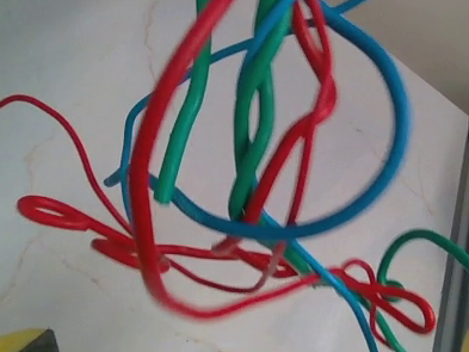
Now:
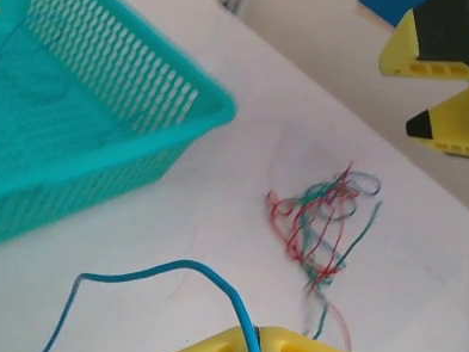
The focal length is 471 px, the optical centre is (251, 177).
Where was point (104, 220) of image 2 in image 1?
out of view
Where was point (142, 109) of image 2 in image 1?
out of view
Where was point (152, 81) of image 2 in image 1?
out of view
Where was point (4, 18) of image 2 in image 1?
out of view
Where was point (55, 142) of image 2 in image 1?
out of view
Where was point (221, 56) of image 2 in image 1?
out of view
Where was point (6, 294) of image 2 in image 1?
out of view
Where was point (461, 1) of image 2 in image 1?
out of view
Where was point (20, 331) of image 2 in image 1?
out of view
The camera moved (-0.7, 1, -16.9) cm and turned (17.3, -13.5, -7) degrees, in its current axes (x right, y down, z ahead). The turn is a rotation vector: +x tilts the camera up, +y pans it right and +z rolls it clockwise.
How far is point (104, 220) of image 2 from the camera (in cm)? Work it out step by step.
In image 1: out of view, so can't triangulate
Estimated depth ≈ 39.5 cm
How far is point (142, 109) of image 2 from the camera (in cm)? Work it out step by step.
In image 1: out of view, so can't triangulate
Estimated depth ≈ 46.1 cm
